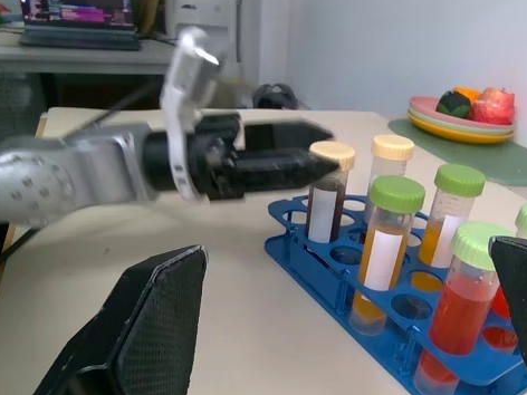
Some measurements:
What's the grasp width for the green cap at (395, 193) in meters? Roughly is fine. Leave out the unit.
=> 0.03
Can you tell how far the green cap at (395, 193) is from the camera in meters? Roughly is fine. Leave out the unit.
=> 0.28
